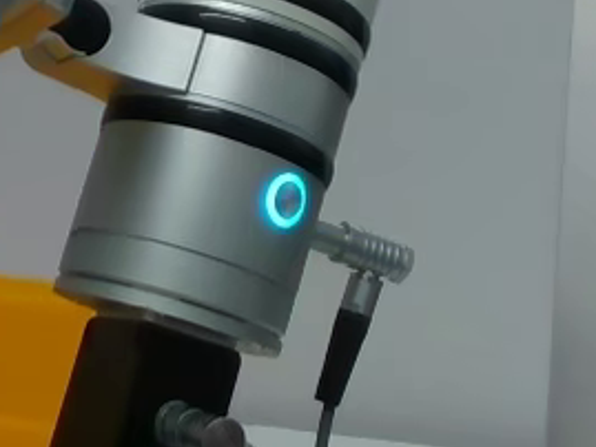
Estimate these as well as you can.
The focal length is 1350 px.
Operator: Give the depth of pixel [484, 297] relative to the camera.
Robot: 81.8 cm
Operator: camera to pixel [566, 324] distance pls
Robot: 258.3 cm
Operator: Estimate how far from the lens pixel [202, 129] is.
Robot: 33.2 cm
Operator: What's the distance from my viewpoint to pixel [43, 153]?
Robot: 86.4 cm
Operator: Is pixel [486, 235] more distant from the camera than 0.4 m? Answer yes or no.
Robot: yes
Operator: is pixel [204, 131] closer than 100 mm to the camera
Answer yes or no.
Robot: no
